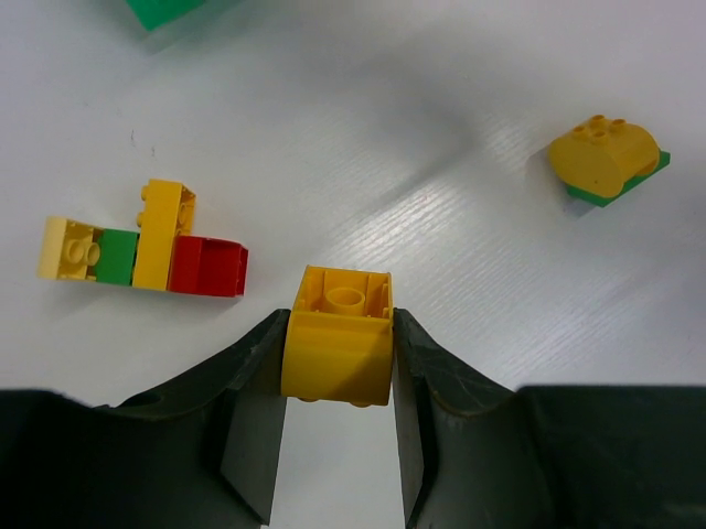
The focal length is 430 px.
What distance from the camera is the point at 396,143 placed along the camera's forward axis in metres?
0.311

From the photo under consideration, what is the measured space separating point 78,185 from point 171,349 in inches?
5.01

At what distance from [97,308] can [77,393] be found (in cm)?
5.7

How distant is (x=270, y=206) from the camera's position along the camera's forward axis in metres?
0.299

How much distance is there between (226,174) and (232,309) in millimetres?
93

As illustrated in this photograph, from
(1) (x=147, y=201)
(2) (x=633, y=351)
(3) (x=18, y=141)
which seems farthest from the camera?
(2) (x=633, y=351)

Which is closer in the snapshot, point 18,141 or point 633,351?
point 18,141

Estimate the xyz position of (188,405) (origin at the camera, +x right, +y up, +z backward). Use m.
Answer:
(-0.027, -0.022, -0.070)

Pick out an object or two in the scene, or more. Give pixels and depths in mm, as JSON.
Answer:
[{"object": "green plate", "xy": [597, 198], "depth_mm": 299}, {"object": "yellow brick", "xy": [335, 353], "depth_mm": 123}]

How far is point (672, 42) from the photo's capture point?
1.108 ft

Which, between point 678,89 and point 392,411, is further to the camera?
point 678,89

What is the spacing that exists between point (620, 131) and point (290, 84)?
0.736ft

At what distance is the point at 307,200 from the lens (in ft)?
0.991

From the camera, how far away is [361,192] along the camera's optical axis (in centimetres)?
30.6

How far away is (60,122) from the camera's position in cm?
28.8

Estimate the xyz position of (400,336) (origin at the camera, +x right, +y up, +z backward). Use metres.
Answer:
(0.012, -0.018, -0.116)

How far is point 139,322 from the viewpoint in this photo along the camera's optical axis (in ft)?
0.939

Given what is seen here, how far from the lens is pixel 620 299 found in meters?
0.320
